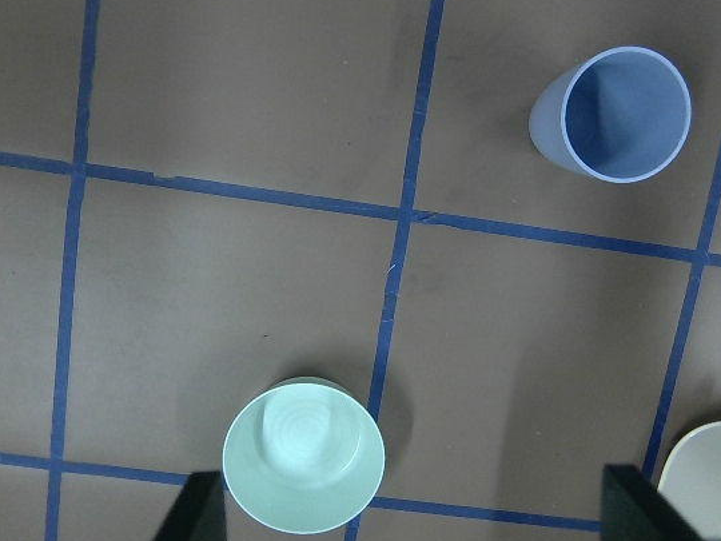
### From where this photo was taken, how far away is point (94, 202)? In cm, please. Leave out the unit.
45.9

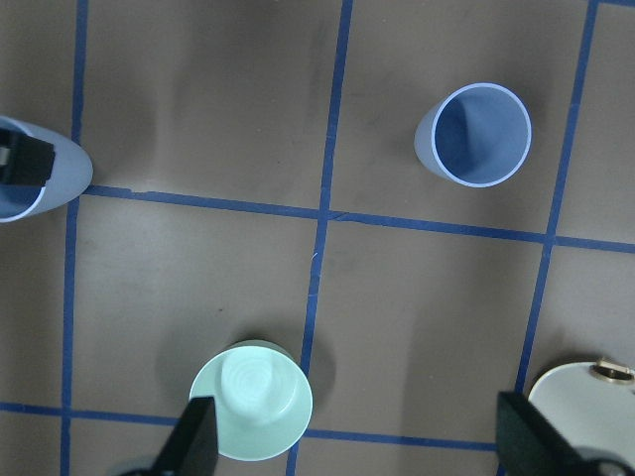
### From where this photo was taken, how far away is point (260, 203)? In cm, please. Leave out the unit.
45.6

